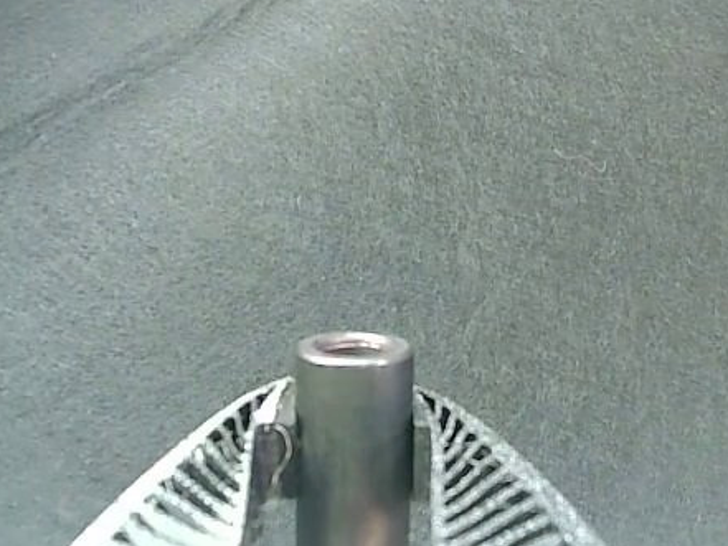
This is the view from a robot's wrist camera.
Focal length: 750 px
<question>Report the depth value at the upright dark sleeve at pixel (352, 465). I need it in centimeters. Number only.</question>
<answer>11.8</answer>
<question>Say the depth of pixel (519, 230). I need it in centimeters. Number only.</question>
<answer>25.9</answer>
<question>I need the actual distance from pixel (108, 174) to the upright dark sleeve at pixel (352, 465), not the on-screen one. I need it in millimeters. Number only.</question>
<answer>159</answer>
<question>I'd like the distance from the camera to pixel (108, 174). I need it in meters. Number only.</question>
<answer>0.240</answer>
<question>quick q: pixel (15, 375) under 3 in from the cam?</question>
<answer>no</answer>
